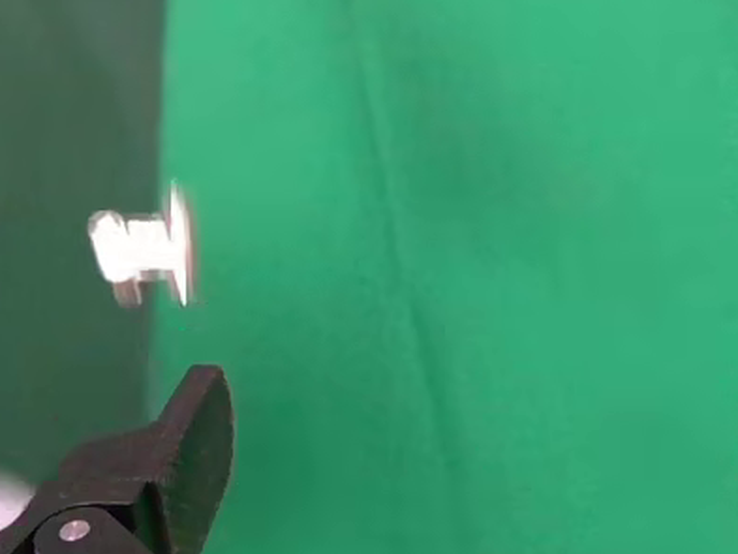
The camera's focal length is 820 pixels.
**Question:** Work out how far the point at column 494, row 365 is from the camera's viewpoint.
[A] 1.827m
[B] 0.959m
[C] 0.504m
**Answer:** C

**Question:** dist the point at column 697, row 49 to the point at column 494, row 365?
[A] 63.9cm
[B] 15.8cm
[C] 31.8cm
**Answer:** C

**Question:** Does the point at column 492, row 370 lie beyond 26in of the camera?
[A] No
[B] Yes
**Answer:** A

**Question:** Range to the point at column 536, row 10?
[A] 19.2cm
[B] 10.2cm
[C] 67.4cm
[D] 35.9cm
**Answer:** C

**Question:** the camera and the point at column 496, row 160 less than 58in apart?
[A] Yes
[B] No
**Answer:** A

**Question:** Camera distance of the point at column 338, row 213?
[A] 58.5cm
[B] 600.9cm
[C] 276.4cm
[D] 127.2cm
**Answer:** A

